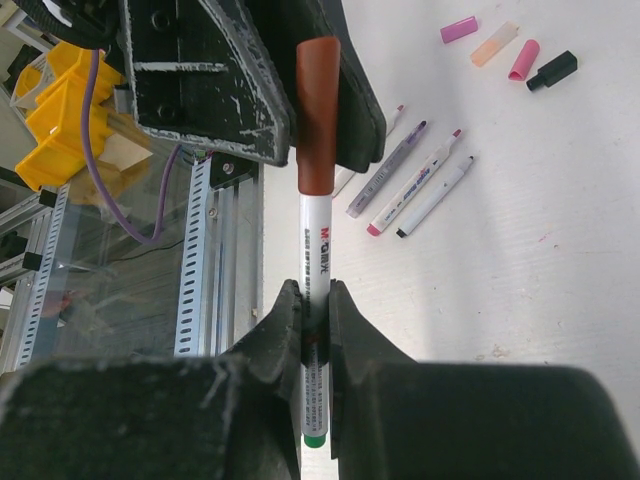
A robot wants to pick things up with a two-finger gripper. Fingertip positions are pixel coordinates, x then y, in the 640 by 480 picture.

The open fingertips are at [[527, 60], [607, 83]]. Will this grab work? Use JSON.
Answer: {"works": false, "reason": "blocked"}

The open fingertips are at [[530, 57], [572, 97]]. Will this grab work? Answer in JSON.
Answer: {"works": false, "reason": "blocked"}

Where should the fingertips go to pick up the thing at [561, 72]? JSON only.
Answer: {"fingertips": [[502, 108], [604, 40]]}

